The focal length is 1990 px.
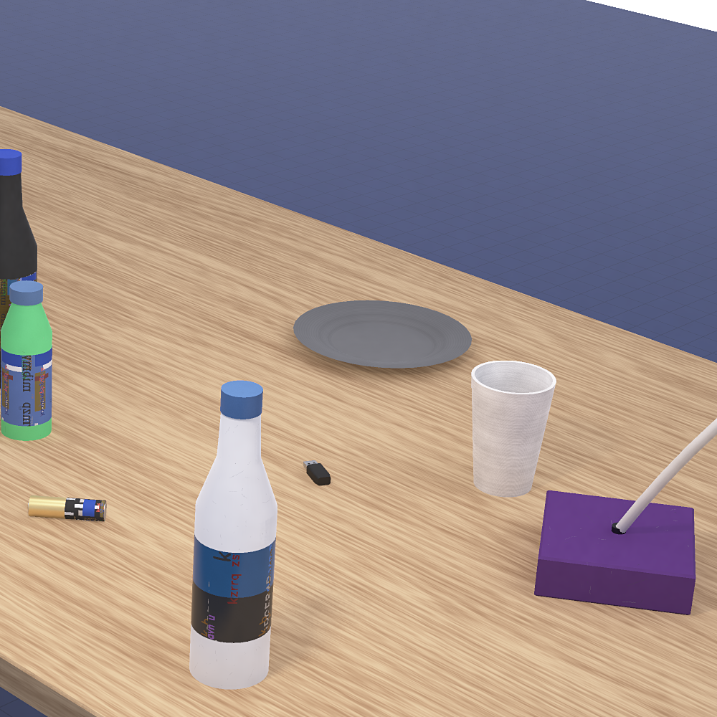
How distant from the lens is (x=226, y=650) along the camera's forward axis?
1.467m

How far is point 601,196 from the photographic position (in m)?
4.755

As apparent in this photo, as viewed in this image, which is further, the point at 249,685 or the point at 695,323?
the point at 695,323

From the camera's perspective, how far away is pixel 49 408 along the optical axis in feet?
6.085

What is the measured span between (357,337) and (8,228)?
416mm

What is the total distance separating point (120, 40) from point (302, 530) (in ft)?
14.117

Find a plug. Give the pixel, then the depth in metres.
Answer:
(317, 472), 1.804 metres

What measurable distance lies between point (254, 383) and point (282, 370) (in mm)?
613

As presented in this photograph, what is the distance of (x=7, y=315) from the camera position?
181.9 cm

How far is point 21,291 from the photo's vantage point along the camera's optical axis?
180.2 centimetres

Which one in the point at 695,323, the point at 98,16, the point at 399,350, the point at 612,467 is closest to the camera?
the point at 612,467

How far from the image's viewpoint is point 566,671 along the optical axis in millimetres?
1535

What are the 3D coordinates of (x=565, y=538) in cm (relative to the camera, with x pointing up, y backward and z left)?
(-15.0, -166.0, -17.2)

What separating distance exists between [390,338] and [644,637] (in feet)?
2.049

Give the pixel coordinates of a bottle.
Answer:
[26,365]

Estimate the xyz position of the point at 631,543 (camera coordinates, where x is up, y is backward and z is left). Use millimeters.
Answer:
(-154, -1658, -227)

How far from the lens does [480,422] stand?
178.4 centimetres

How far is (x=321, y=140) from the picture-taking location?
5032 mm
